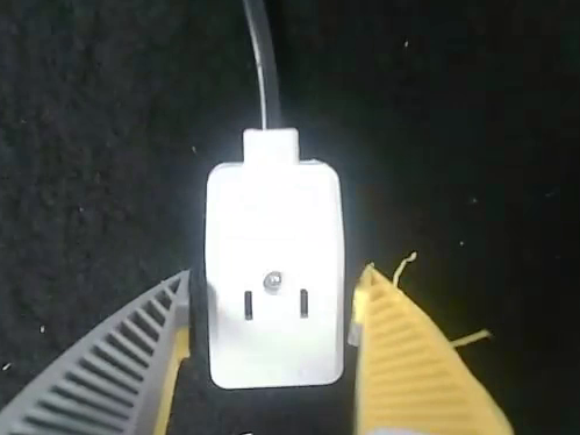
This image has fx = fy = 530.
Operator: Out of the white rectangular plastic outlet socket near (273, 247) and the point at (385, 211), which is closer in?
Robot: white rectangular plastic outlet socket near (273, 247)
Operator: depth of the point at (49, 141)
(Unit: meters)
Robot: 0.13
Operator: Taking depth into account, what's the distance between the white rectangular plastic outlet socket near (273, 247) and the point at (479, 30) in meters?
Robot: 0.07
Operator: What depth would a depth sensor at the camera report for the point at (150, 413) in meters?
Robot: 0.09
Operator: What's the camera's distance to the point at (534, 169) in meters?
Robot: 0.14
